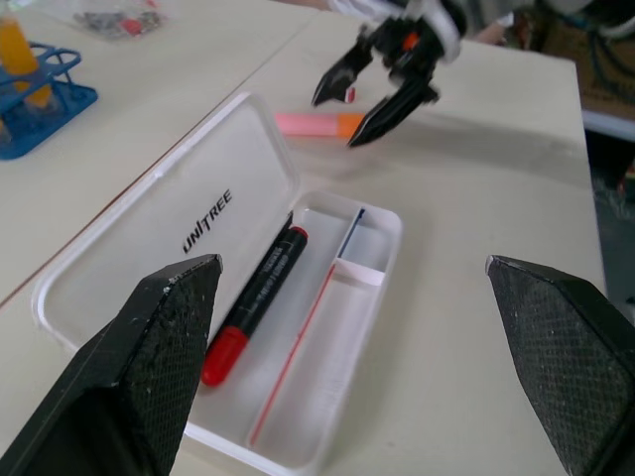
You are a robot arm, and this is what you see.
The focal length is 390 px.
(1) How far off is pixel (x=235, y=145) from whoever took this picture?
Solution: approx. 259 millimetres
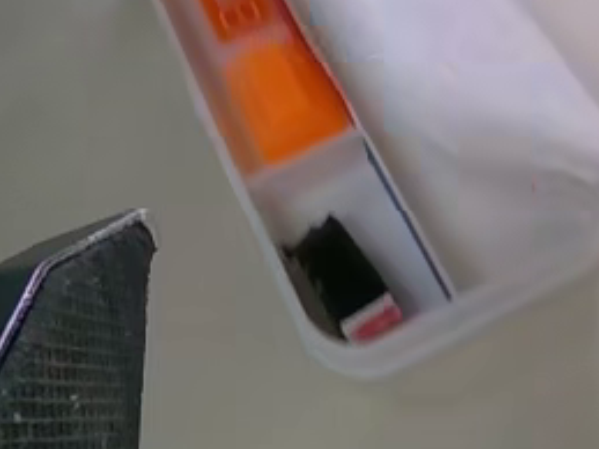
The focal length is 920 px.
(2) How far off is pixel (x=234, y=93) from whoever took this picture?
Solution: approx. 267 millimetres
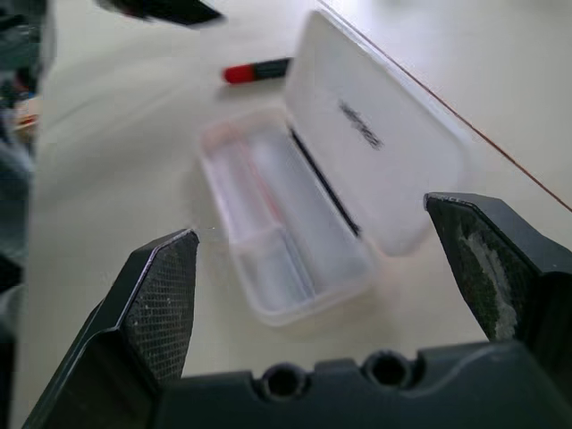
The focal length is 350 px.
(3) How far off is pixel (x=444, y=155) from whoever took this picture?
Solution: approx. 181 millimetres
